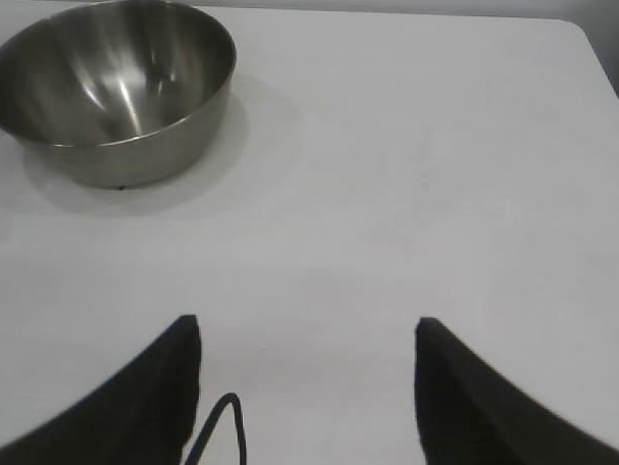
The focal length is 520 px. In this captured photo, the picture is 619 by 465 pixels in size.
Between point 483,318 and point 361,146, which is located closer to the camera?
point 483,318

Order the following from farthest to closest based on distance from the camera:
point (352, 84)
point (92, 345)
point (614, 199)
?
point (352, 84) → point (614, 199) → point (92, 345)

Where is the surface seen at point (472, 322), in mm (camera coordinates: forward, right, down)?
(377, 117, 64)

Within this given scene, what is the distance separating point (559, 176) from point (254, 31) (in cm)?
38.6

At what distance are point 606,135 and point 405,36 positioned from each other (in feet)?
0.818

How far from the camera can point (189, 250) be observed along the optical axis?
42.1 centimetres

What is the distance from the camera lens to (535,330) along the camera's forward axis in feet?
1.223

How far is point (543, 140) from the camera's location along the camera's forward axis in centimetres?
49.9

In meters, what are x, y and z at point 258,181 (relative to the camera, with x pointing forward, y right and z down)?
(0.470, -0.046, -0.047)

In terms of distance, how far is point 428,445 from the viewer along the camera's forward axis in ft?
0.365

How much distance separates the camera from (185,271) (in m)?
0.408

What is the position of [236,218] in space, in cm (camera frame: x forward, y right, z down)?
(44.1, -6.2, -1.2)

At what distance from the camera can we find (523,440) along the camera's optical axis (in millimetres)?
75

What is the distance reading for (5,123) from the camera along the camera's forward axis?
0.410 metres

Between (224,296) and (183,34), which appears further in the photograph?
(183,34)

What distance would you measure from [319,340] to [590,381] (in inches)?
7.09

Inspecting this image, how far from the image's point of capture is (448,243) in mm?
422

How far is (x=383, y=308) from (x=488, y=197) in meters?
0.150

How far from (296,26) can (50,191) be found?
0.350 meters

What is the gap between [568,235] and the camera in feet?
1.400

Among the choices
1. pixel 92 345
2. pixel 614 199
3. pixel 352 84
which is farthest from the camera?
pixel 352 84

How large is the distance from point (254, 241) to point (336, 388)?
138 millimetres

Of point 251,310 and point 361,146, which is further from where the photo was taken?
point 361,146
